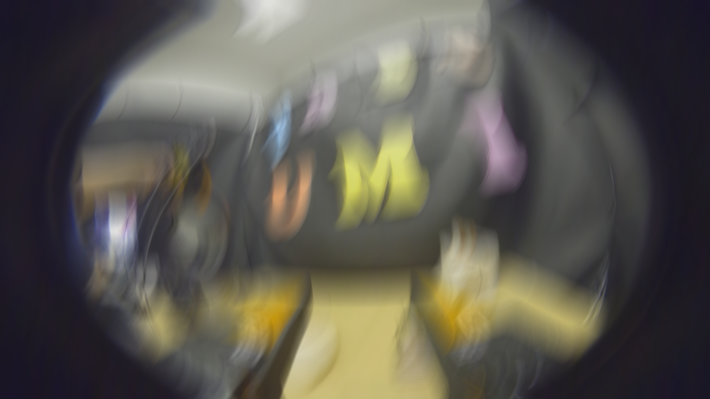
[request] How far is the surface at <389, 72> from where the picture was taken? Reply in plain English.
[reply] 30.9 inches or so.
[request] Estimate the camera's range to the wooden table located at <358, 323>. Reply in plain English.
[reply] Somewhere near 16.3 inches.
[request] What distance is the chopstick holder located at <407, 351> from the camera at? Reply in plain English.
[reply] About 8.3 inches from the camera.
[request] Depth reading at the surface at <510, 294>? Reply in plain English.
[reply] I'd estimate 13.9 inches.
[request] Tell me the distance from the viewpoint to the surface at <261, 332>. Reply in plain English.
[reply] Close to 2.8 inches.
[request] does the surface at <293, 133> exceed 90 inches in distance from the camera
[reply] No
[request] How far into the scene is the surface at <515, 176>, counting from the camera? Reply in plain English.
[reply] It's roughly 19.7 inches from the lens.
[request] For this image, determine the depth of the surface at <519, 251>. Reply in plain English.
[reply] 18.8 inches, roughly.
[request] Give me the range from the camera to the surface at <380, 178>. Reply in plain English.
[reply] Looks like 29.6 inches.
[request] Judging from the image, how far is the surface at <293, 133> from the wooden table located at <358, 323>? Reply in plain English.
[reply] I'd say 42.9 inches.
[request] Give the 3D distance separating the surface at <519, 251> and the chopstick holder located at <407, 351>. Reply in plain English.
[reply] The distance is about 21.7 inches.
